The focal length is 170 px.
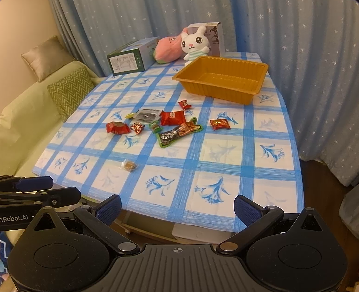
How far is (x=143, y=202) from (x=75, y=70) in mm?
1548

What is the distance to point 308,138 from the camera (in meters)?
0.948

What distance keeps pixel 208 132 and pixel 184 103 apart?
0.135m

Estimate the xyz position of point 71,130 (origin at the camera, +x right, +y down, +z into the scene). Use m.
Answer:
(-0.410, -0.063, 0.569)

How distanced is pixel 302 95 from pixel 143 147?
89.5 cm

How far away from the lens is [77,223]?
72mm

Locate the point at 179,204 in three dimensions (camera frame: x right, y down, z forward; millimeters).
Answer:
(0, 107, 309)

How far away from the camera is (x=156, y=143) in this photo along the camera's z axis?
433mm

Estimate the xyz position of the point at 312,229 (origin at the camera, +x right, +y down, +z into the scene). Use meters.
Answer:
(0.068, 0.041, 0.062)

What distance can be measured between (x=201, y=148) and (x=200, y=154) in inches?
0.61

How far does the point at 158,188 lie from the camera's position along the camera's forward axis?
341 mm

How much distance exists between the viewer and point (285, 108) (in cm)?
43.5

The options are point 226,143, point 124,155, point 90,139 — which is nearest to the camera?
point 226,143

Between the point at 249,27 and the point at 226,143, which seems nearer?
the point at 226,143

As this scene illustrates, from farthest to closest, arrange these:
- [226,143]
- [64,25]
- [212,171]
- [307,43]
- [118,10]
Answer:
[64,25] → [118,10] → [307,43] → [226,143] → [212,171]

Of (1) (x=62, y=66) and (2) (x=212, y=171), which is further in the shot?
(1) (x=62, y=66)

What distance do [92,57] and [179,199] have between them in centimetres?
169.7

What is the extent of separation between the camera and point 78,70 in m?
1.309

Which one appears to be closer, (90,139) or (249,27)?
(90,139)

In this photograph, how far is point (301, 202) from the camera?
253 millimetres

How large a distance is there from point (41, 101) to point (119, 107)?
44.47 inches

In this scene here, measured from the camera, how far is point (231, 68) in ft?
1.905

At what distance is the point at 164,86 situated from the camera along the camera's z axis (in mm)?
639
